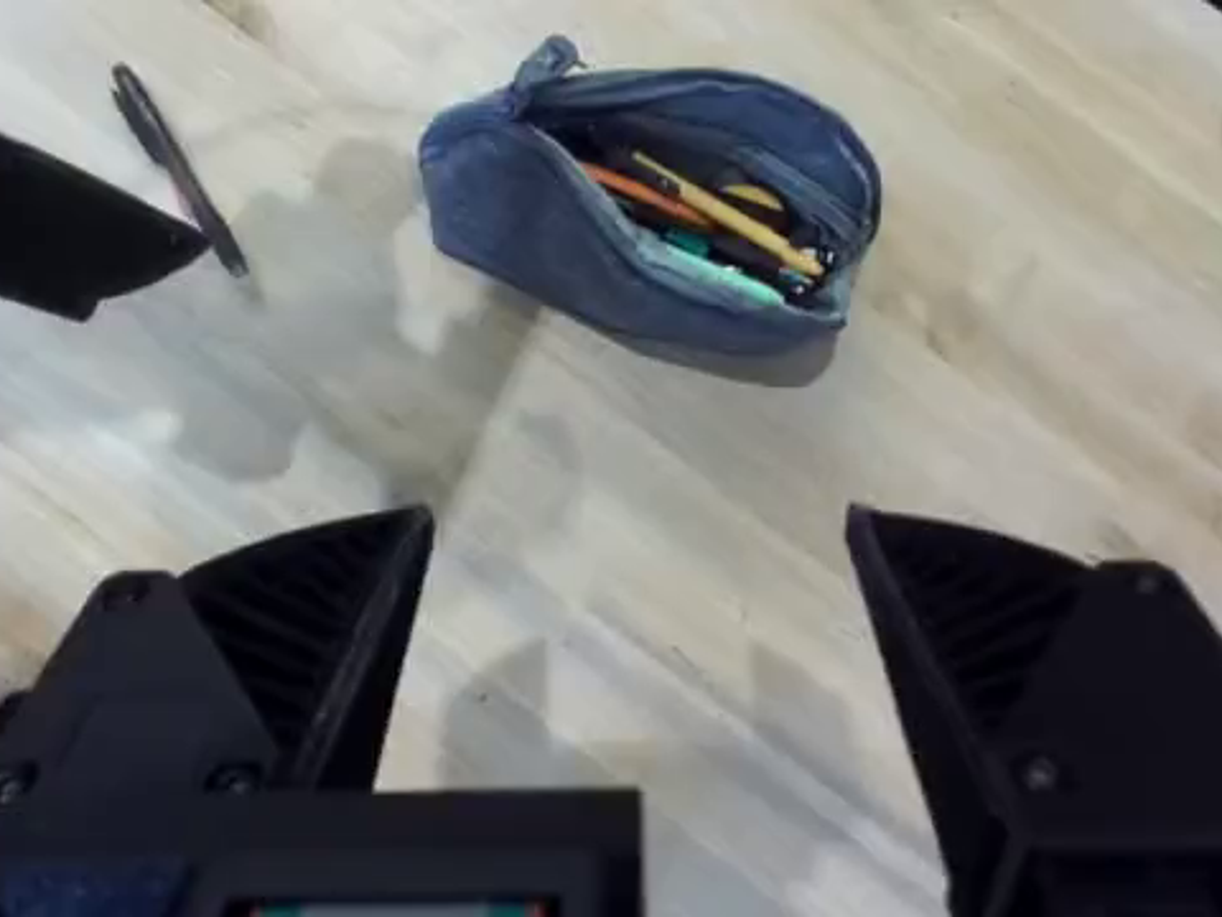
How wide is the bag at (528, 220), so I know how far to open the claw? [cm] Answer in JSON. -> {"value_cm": 13.0}
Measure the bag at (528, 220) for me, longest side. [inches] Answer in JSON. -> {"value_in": 9.1}
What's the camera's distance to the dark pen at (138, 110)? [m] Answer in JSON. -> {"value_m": 0.487}
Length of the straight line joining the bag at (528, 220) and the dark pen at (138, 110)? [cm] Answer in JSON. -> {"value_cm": 22.1}
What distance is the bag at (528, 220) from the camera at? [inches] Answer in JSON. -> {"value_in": 17.9}
